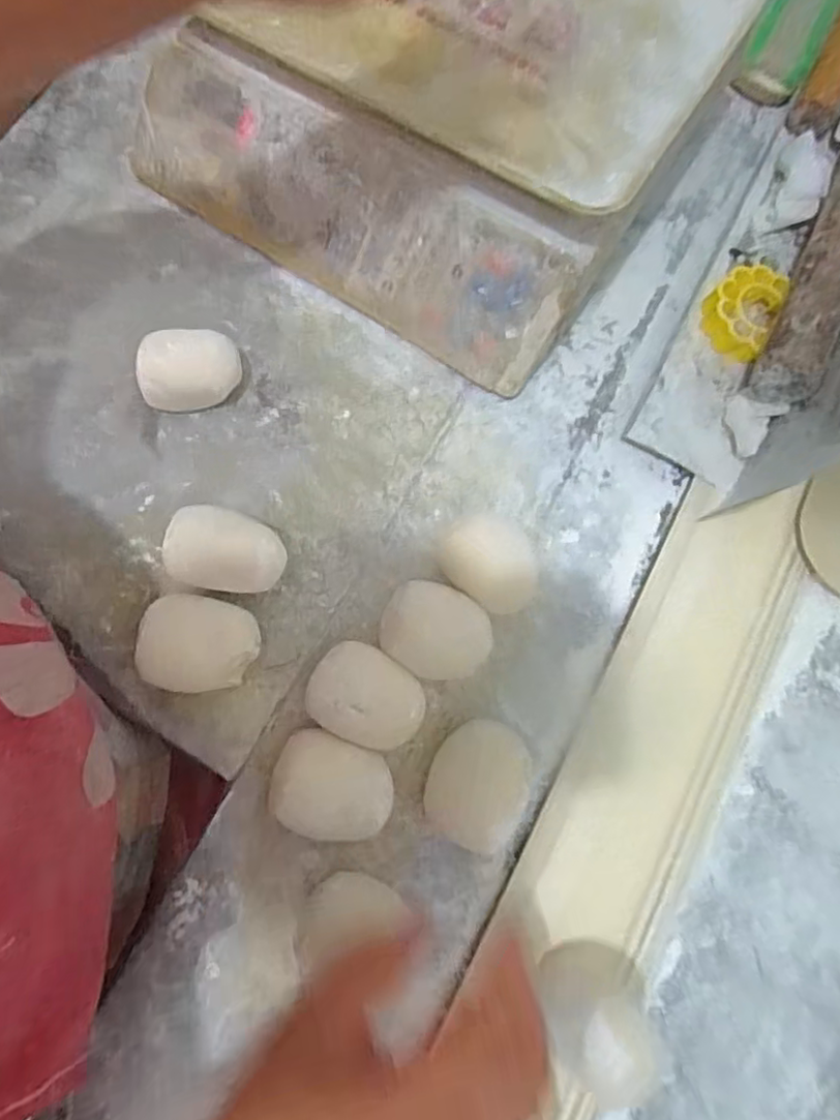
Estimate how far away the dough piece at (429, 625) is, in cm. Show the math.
Opposite edges: (378, 633), (493, 633)
Actual size ≈ 6.8 cm
Size in pixels = 493 - 378 = 115 px
Focal length ≈ 640 px
Depth = focal length · actual size / size in pixels = 640 · 6.8 / 115 = 37.8 cm
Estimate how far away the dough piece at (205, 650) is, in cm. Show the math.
Opposite edges: (135, 643), (261, 643)
Actual size ≈ 7.4 cm
Size in pixels = 261 - 135 = 126 px
Depth = focal length · actual size / size in pixels = 640 · 7.4 / 126 = 37.6 cm
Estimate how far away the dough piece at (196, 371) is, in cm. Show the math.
Opposite edges: (134, 371), (243, 371)
Actual size ≈ 7.3 cm
Size in pixels = 243 - 134 = 109 px
Depth = focal length · actual size / size in pixels = 640 · 7.3 / 109 = 42.9 cm
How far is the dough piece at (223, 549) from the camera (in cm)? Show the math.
Opposite edges: (160, 551), (287, 552)
Actual size ≈ 7.7 cm
Size in pixels = √((287 - 160)² + (552 - 551)²) = 127 px
Depth = focal length · actual size / size in pixels = 640 · 7.7 / 127 = 38.8 cm
